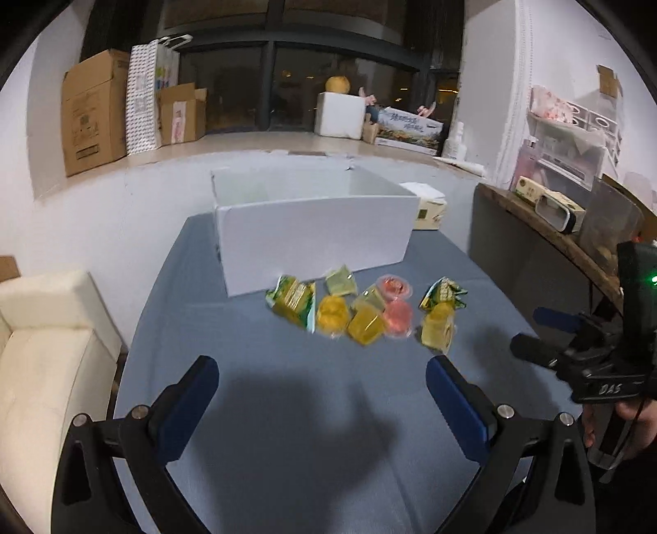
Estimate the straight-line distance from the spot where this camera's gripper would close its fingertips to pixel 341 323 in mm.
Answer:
143

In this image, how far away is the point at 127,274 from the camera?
1.786ft

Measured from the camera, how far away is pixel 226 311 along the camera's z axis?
279 mm

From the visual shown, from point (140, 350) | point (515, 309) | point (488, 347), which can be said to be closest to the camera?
point (140, 350)

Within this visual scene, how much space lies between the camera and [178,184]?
46.0cm

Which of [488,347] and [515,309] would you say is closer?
[488,347]

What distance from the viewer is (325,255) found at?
326mm

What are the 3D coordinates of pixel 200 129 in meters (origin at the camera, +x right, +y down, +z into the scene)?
(-0.437, -0.550, 0.693)

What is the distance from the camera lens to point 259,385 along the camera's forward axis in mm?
213

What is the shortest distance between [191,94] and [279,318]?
77.2 centimetres

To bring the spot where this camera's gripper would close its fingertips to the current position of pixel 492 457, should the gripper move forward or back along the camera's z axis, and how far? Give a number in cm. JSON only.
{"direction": "back", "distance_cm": 8.6}

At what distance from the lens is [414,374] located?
0.239 m

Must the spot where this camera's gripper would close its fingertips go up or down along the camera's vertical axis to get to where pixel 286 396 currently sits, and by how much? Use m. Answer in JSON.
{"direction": "down", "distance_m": 0.065}

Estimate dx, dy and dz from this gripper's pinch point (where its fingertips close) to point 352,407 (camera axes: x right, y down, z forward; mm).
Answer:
(26, 75, 76)

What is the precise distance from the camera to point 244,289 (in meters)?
0.303

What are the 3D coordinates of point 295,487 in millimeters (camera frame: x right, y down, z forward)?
(-22, 153, 144)

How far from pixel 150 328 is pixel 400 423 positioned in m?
0.283

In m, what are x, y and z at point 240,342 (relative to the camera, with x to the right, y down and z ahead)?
(-0.087, 0.061, 0.250)

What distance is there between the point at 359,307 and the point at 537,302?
1.151 m

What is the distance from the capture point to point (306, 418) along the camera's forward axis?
19.4 centimetres

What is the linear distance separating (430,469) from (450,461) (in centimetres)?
2.2

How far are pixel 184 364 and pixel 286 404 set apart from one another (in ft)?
0.363

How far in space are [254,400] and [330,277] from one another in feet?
0.573

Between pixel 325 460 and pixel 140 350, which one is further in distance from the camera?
pixel 140 350

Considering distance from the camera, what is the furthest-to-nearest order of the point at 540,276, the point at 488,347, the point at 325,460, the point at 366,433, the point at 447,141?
the point at 540,276 → the point at 447,141 → the point at 488,347 → the point at 366,433 → the point at 325,460

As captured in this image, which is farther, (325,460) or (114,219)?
(114,219)

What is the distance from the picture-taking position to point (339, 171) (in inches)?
18.48
